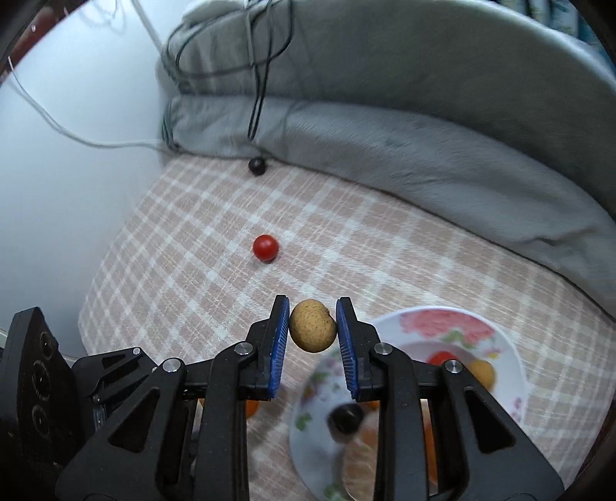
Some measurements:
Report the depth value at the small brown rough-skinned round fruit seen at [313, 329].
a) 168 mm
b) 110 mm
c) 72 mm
b
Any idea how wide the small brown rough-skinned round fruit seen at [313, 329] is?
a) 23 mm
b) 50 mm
a
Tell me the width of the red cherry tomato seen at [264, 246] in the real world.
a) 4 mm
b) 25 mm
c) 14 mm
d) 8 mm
b
